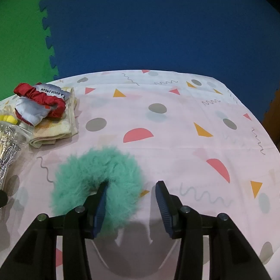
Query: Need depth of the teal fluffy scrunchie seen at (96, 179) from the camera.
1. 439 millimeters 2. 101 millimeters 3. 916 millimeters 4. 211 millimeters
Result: 2.
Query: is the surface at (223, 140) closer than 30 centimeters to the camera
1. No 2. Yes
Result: 2.
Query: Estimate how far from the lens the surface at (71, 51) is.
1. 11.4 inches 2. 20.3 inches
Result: 1.
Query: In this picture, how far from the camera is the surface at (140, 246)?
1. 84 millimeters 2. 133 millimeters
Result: 1.
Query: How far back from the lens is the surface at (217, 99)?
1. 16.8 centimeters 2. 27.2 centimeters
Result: 2.
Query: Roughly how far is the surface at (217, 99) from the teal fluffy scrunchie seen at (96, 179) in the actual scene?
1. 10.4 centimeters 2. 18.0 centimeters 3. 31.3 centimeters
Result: 3.
